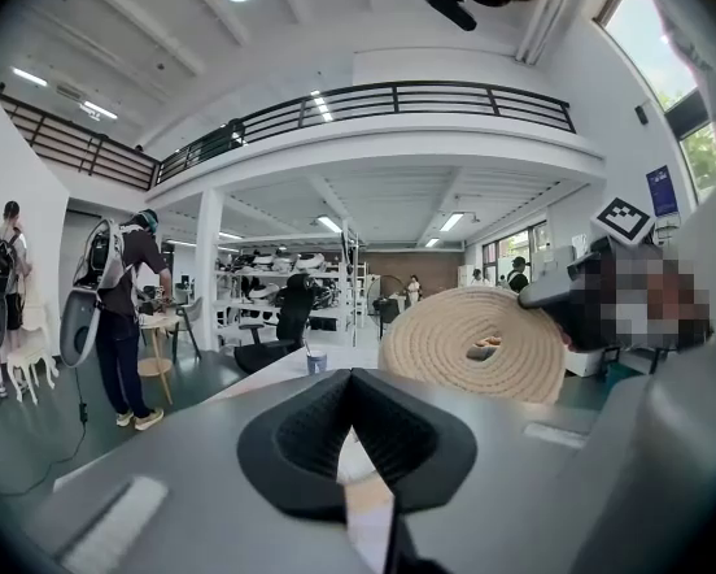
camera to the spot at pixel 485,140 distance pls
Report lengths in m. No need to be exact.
That's 1.50 m.
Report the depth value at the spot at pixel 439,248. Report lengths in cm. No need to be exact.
I'd estimate 571 cm.
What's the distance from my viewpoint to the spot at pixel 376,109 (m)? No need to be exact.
Depth: 1.92 m.
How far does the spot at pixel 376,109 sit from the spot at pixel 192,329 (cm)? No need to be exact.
approx 393 cm
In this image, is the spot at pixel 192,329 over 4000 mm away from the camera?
No
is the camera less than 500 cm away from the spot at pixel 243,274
Yes
